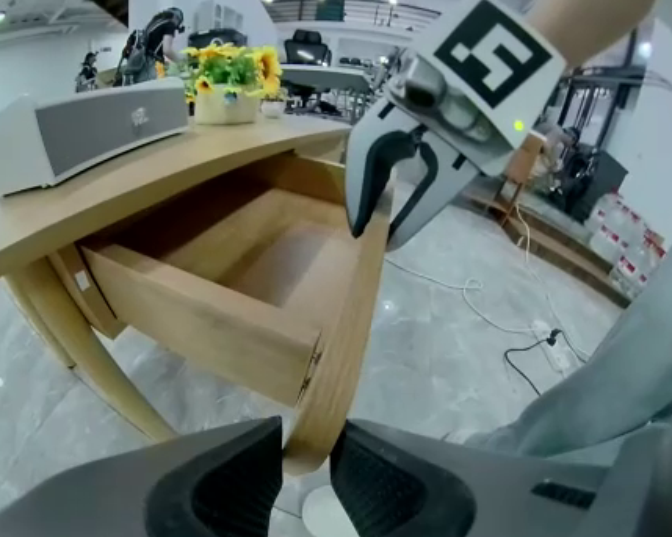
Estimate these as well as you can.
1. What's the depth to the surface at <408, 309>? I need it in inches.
30.3 in
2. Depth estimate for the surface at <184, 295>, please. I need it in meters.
0.108 m
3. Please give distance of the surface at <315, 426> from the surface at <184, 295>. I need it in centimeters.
9.3 cm
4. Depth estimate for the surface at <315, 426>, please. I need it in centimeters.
7.4 cm
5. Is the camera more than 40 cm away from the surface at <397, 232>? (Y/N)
N
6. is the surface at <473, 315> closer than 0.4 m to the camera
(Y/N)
N
